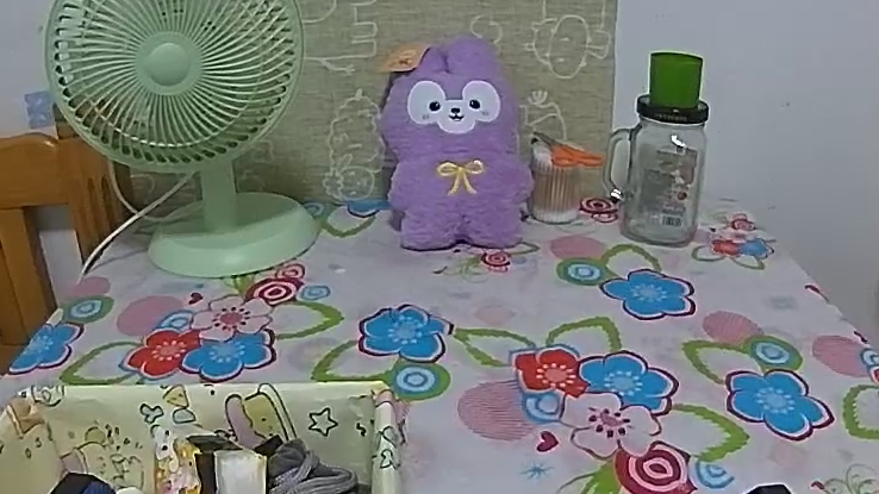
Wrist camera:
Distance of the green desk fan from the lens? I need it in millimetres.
The range from the camera to the green desk fan is 533 millimeters.
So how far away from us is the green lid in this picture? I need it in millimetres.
In camera coordinates, the green lid has a depth of 651 millimeters.
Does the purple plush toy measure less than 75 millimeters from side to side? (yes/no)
no
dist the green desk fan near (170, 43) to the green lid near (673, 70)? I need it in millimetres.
Between the green desk fan near (170, 43) and the green lid near (673, 70), the distance is 452 millimeters.
